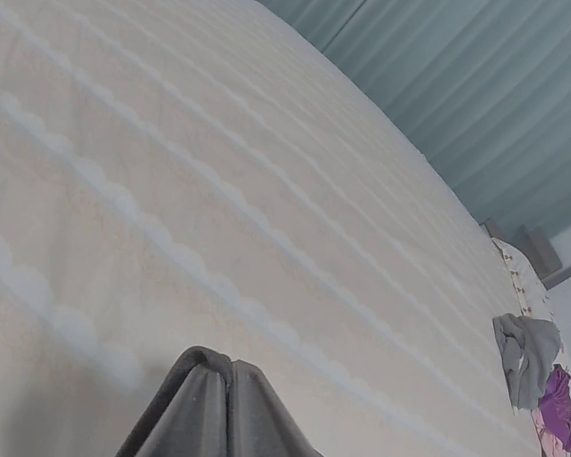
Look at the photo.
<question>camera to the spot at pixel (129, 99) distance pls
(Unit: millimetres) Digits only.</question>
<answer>218</answer>
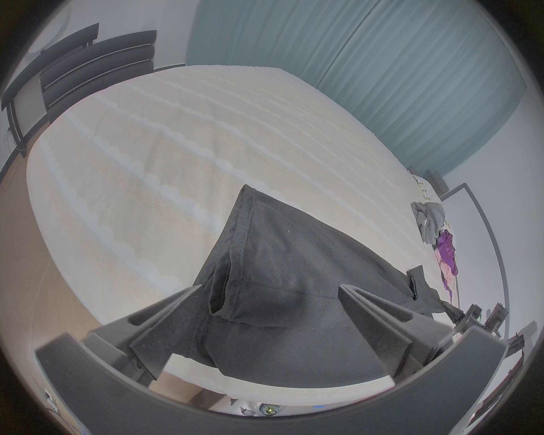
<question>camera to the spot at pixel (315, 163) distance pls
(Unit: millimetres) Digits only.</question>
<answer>279</answer>
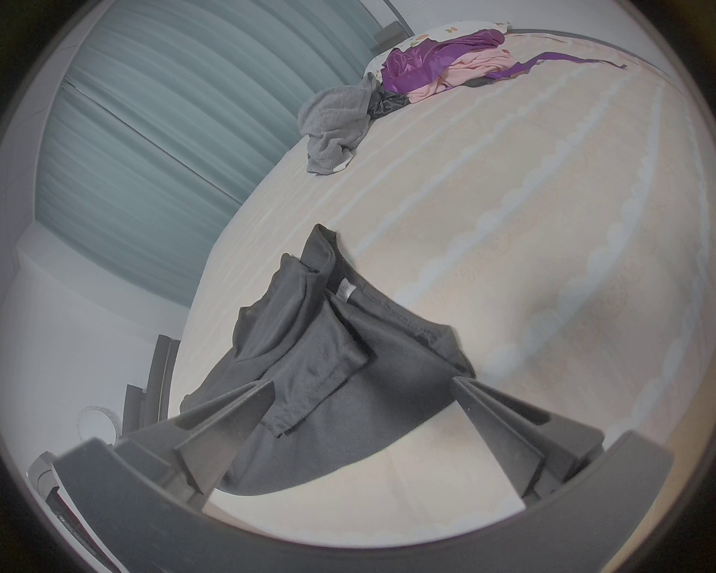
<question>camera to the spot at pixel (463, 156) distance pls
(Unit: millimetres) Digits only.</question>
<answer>157</answer>
